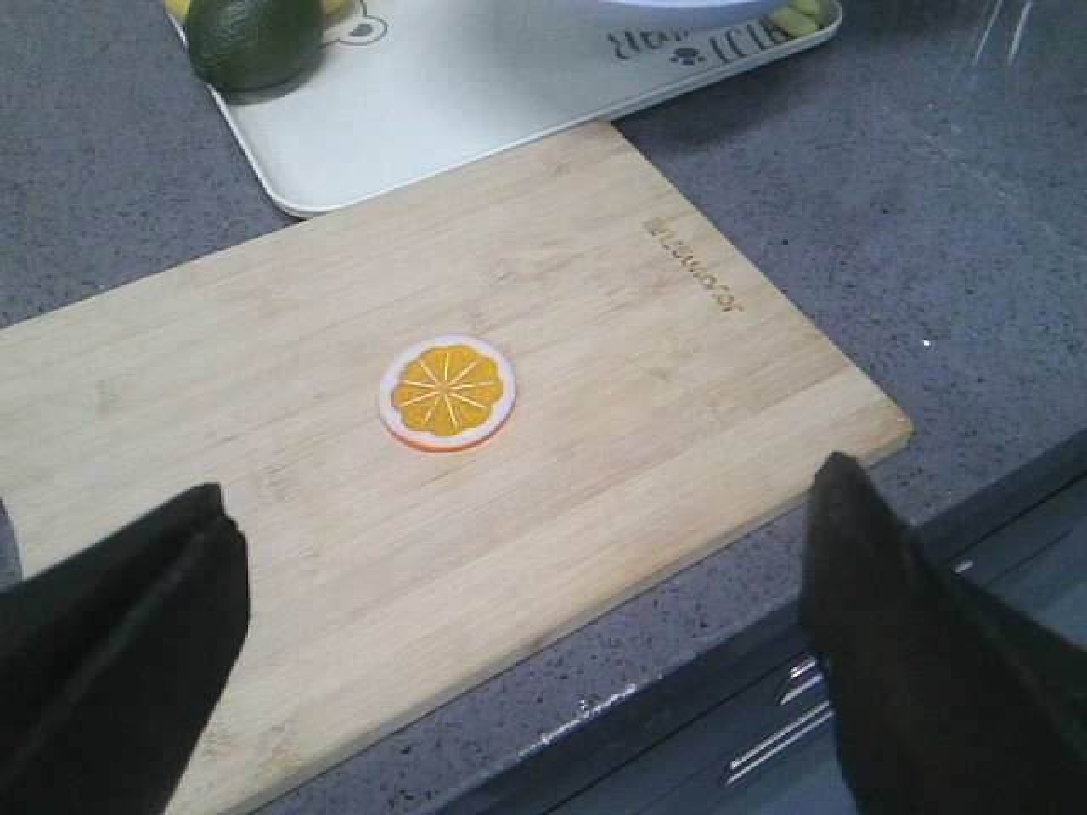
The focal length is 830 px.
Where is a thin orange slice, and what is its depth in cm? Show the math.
Location: (447, 391)
Edge pixels: (379, 393), (515, 393)
Apparent span = 515 - 379 = 136 px
Actual span ≈ 5.6 cm
Distance = focal length · actual span / apparent span = 830 · 5.6 / 136 = 34.2 cm
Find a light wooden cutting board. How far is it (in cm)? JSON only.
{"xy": [681, 411], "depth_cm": 34.2}
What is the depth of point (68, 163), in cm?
47.1
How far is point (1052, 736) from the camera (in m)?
0.065
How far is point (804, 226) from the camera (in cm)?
42.3
